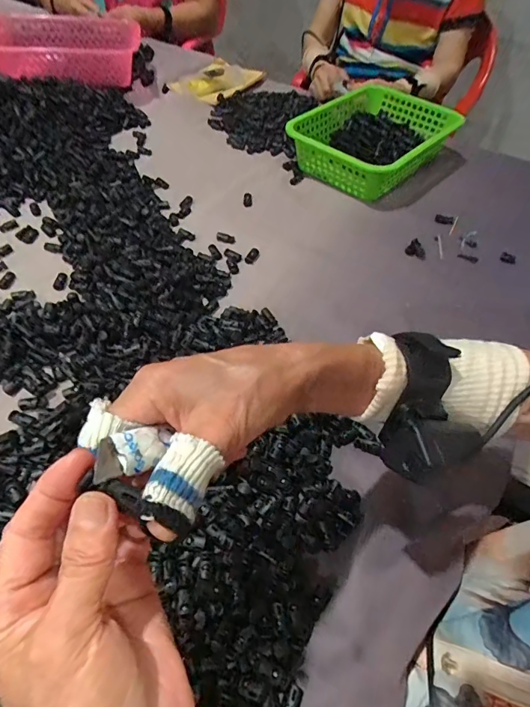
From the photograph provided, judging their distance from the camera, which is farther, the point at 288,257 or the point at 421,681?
the point at 288,257

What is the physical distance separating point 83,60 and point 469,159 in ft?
2.62

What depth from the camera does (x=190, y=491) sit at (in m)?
0.18

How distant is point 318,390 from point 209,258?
0.43 metres

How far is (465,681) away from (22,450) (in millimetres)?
418

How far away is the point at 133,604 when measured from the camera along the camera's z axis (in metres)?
0.20

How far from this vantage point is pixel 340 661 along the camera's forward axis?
12.58 inches

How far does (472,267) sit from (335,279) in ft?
0.74

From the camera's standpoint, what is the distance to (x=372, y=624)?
0.33 meters

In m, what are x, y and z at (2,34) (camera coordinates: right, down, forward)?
(-0.587, -0.713, 0.946)

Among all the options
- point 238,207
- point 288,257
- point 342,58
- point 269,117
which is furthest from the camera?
point 342,58

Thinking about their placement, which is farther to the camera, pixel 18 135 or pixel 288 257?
pixel 18 135

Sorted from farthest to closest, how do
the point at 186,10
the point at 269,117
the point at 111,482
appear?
the point at 186,10 → the point at 269,117 → the point at 111,482

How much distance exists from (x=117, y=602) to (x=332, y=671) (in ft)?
0.69

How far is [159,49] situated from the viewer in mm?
1041

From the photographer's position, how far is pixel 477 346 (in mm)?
311

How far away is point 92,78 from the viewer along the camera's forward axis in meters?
0.88

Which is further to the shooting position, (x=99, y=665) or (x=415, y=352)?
(x=415, y=352)

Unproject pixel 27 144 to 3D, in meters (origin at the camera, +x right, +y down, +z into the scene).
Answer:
(-0.415, -0.365, 0.738)

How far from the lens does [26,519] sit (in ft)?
0.57

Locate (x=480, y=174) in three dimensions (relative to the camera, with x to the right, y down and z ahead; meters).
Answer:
(0.441, -0.364, 0.863)

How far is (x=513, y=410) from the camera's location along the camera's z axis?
0.30 m

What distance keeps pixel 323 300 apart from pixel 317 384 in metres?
0.38
